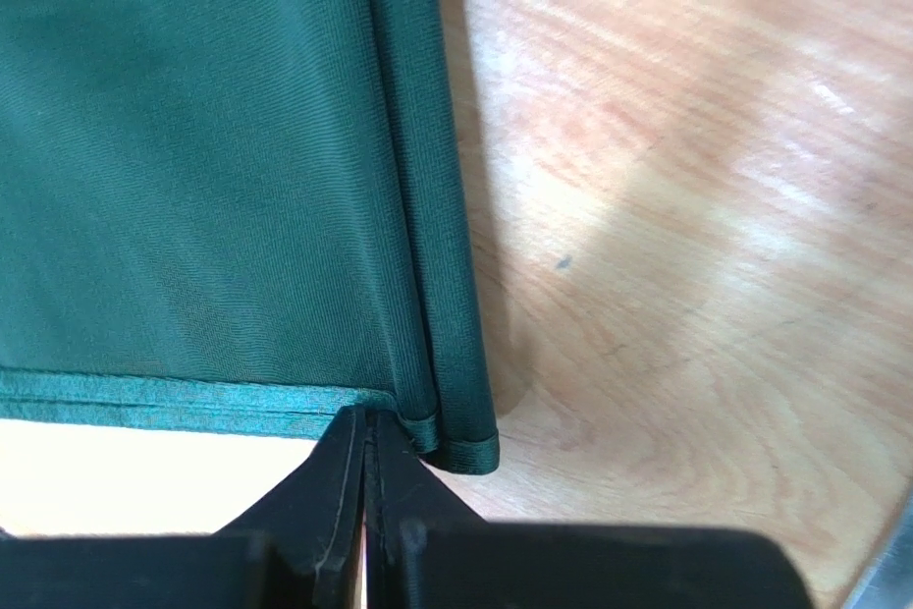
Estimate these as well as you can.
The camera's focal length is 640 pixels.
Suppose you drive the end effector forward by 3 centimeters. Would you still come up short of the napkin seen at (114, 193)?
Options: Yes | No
Yes
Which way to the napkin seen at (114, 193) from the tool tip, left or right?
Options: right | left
left
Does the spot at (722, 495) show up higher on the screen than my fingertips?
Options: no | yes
no
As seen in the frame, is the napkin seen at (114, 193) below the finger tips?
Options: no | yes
no
